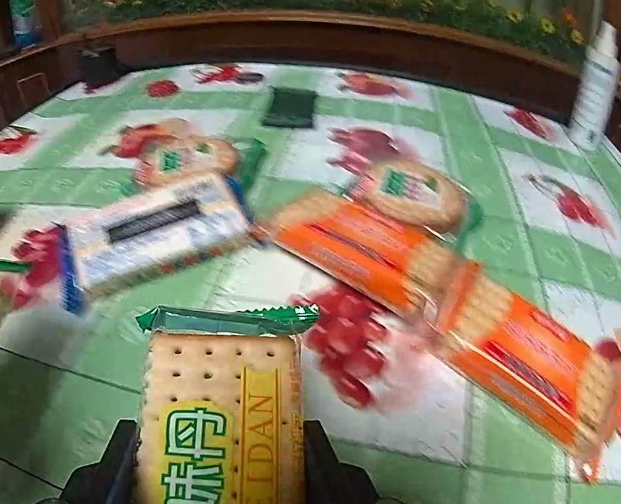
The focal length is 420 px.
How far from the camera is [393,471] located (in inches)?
5.98

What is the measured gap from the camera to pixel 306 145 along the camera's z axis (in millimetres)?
357

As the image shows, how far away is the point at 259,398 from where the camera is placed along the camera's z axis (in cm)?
11.1

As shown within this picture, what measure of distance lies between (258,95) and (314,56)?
0.76 m

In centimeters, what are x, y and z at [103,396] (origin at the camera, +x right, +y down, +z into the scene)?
(-9.5, 6.6, 16.7)

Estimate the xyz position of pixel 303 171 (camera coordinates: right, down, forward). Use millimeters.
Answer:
(-4, -63, 322)

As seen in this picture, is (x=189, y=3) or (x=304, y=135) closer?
(x=304, y=135)

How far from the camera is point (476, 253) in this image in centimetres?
26.2

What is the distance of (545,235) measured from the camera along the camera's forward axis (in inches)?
11.27

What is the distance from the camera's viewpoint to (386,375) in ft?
0.61

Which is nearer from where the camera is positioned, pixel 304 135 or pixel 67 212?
pixel 67 212

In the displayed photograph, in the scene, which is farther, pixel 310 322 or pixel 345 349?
pixel 345 349

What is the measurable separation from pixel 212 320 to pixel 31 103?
146.9 centimetres

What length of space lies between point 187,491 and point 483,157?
37.6 cm

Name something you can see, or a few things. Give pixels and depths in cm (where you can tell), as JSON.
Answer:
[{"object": "green fruit-print tablecloth", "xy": [527, 150], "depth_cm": 39.9}, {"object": "white bottle", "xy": [595, 82]}]

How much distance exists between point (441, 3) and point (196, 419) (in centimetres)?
125.4

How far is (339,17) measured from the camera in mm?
1016

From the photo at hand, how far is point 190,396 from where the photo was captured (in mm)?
107
